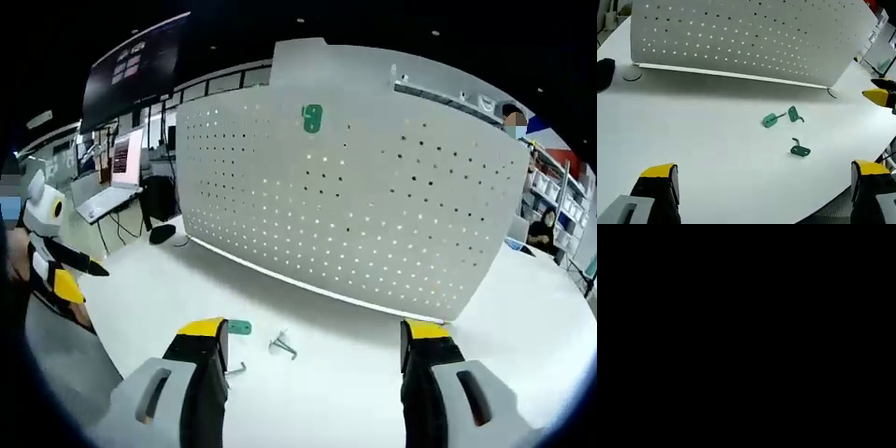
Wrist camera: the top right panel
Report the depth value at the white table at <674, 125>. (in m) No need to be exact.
0.26
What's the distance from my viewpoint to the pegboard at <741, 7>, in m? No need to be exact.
0.27
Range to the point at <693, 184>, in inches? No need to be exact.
8
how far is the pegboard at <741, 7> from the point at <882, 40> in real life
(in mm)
5295
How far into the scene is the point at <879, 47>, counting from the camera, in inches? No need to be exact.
123
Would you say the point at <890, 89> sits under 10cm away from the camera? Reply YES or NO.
NO.
